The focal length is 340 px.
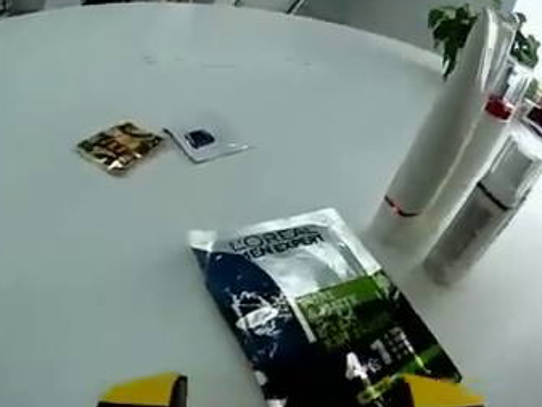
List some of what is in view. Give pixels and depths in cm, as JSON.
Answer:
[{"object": "small gold packet", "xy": [118, 145], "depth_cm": 27.0}, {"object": "potted plant", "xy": [463, 16], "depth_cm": 75.3}, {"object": "red-banded bottle", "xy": [430, 158], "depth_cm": 20.3}, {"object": "small white sachet", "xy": [203, 142], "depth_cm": 30.1}]

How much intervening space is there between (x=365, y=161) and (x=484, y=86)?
17.9cm

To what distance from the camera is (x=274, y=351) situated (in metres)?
0.161

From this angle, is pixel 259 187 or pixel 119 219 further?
pixel 259 187

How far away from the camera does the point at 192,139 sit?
30.0 centimetres

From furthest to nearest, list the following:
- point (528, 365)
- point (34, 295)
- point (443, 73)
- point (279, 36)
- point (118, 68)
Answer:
point (443, 73) > point (279, 36) > point (118, 68) > point (528, 365) > point (34, 295)

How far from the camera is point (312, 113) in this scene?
1.331 ft

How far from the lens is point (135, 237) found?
204 mm

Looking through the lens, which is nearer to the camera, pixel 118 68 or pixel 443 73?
pixel 118 68

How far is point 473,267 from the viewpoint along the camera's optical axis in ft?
0.838

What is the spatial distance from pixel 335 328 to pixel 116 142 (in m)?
0.232

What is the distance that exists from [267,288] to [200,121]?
20.5 centimetres

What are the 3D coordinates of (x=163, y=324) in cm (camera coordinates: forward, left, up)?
(16.4, 5.8, -6.2)

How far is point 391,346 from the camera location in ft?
0.582

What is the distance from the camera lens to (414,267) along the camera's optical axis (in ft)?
0.783

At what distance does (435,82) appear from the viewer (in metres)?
0.813

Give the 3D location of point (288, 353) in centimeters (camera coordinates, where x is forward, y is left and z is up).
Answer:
(16.3, -0.8, -7.7)

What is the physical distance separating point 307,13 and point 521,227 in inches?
143.91
